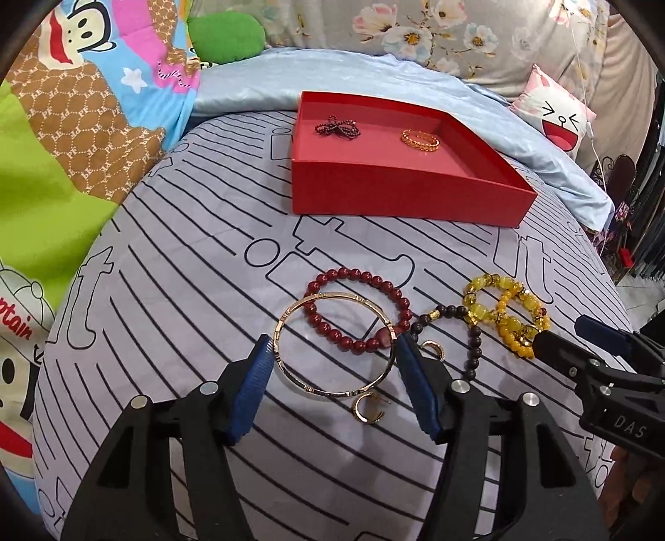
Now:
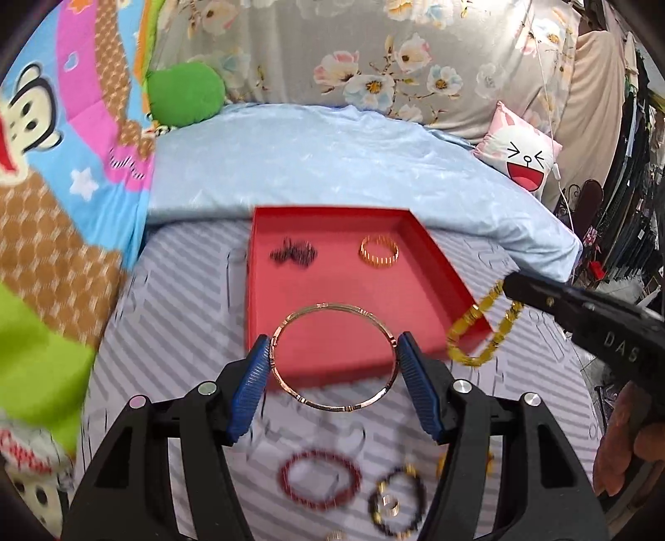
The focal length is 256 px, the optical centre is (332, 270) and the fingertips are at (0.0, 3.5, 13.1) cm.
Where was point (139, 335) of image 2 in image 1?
[170, 181]
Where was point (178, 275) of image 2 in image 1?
[220, 142]
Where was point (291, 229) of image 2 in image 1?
[336, 113]
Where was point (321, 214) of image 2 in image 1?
[365, 104]
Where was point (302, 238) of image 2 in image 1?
[347, 119]
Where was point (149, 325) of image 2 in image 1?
[184, 173]
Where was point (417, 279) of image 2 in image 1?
[457, 164]
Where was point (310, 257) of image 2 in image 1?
[354, 132]
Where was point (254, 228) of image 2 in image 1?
[301, 104]
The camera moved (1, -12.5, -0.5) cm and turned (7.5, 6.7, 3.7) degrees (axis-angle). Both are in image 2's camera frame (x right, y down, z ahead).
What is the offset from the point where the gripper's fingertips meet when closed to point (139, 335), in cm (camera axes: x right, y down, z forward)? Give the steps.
Match in image 1: (170, 181)
Lens distortion: too large to triangulate
Estimated depth ≈ 21.5 cm
Right of the camera ≈ -21.2 cm
Down from the camera ≈ 7.1 cm
From the fingertips = (right, down, depth) - fingertips = (-21.2, 7.1, 21.5) - (0.0, 3.5, 13.1) = (-21.2, 3.6, 8.4) cm
Would closing now pinch that exact spot? no
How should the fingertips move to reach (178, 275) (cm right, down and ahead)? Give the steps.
Match in image 1: (220, 142)
Lens distortion: too large to triangulate
Estimated depth ≈ 28.7 cm
Right of the camera ≈ -19.9 cm
Down from the camera ≈ 0.6 cm
From the fingertips = (right, down, depth) - fingertips = (-19.9, 0.6, 28.7) - (0.0, 3.5, 13.1) = (-19.9, -2.9, 15.6) cm
Would closing now pinch that exact spot? no
